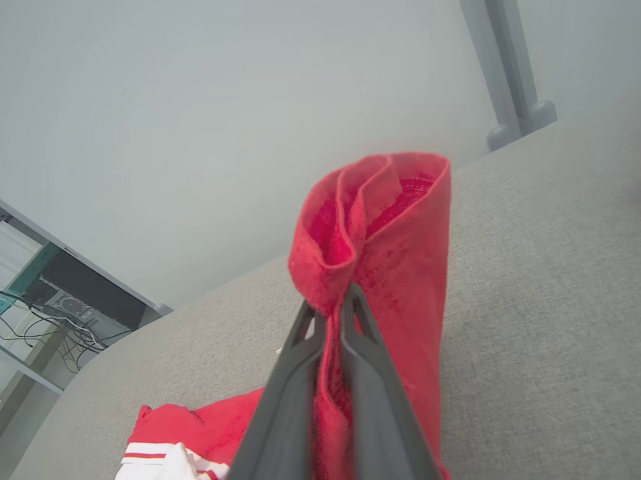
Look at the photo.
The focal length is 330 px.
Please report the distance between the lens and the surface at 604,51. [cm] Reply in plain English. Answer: It's roughly 47.9cm from the lens.
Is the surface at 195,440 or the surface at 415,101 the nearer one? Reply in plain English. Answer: I'd say the surface at 195,440.
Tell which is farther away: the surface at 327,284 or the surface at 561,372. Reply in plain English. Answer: The surface at 561,372 is farther.
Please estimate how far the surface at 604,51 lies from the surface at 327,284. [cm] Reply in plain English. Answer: Approximately 64.4cm.
